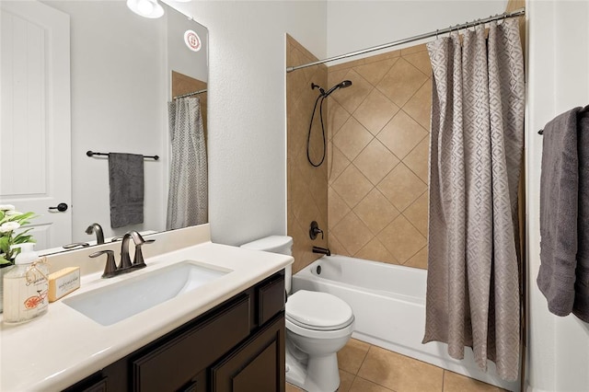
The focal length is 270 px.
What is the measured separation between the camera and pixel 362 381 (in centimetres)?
159

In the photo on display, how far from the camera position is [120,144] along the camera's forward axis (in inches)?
41.5

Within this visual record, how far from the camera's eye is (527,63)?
1384 mm

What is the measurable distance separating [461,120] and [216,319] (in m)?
1.54

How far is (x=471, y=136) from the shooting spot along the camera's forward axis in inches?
58.4

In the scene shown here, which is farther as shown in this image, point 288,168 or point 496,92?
point 288,168

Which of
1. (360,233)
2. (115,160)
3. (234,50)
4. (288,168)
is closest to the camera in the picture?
(115,160)

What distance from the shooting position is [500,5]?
2.05 m

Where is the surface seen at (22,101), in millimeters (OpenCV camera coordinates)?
(-804, -279, 798)

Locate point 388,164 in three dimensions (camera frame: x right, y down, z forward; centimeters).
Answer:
(84, -28, 239)

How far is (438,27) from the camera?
222cm

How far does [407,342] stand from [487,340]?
18.7 inches

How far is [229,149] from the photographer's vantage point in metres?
1.56

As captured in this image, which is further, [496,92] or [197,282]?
[496,92]

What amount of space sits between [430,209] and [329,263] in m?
1.20

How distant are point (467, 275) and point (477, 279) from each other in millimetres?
51

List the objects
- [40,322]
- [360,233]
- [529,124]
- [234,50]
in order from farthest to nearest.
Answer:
[360,233]
[234,50]
[529,124]
[40,322]

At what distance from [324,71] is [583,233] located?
2299 millimetres

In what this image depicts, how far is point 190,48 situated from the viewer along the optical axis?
4.36ft

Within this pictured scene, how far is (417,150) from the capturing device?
2273 millimetres

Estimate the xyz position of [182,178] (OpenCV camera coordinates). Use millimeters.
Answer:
(-536, -86, 1295)

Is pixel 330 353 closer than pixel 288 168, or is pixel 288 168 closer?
pixel 330 353

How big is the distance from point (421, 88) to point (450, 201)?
1178 mm
